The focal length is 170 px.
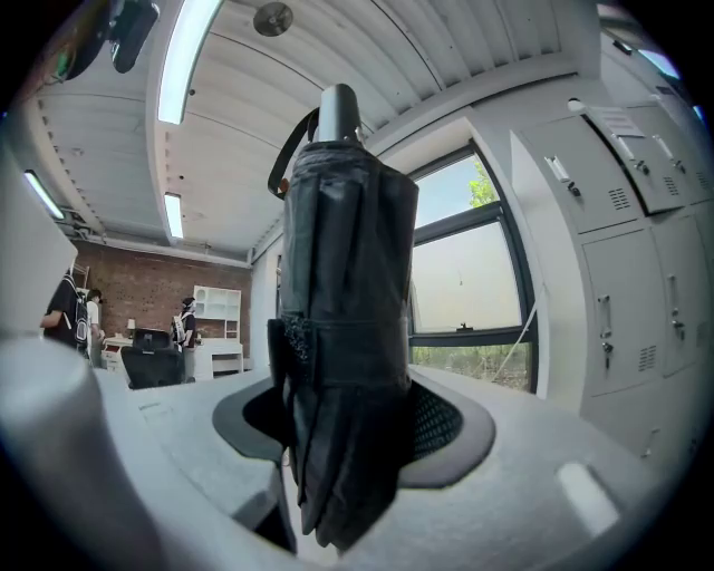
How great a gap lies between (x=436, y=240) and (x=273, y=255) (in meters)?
3.004

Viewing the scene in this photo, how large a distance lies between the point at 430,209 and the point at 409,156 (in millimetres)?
507

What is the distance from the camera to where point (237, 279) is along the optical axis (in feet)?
11.197

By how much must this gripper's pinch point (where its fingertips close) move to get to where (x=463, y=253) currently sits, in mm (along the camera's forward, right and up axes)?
(968, 786, 262)

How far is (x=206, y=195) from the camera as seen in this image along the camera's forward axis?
1.665m

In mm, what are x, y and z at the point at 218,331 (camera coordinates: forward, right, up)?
(2888, -2842, -1023)

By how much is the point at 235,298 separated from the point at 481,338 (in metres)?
4.103

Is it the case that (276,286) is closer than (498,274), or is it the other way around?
(498,274)

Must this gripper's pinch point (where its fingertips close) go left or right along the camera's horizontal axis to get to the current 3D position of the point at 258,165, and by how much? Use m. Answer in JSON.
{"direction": "left", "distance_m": 1.031}

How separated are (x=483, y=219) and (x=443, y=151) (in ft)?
2.426

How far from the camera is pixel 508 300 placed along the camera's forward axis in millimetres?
852

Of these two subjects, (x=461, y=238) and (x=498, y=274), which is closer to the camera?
(x=498, y=274)

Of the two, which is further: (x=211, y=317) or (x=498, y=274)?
(x=211, y=317)

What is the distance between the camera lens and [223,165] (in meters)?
1.323

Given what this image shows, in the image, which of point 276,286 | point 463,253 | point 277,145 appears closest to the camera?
point 463,253

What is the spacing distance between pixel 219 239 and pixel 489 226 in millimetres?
4103

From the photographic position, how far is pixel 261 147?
125.6 cm

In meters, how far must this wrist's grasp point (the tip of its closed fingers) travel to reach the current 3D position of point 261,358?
3.481

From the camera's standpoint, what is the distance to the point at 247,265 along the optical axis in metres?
3.486

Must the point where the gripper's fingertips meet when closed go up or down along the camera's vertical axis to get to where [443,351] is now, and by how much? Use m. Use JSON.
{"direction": "down", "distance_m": 0.458}

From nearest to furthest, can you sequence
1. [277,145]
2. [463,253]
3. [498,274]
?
[498,274]
[463,253]
[277,145]

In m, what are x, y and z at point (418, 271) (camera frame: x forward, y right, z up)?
(1.306, 0.519, 0.091)

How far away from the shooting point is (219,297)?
116.77 inches

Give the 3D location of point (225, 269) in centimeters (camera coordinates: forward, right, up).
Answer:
(326.4, -289.4, 30.5)

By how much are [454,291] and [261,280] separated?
3262 millimetres

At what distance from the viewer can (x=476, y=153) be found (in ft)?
3.159

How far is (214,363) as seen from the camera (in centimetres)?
270.3
